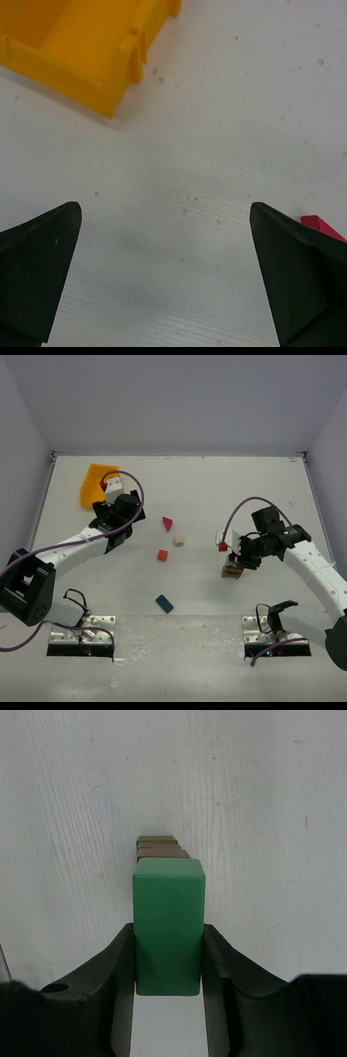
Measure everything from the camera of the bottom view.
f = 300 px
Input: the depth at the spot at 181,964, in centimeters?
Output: 13 centimeters
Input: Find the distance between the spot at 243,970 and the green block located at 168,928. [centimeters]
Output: 4 centimeters
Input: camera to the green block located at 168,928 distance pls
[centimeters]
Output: 12 centimeters
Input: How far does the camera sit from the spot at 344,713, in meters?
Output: 0.23 meters
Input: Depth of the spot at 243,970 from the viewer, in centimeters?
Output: 9 centimeters
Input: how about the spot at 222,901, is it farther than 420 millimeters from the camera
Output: no
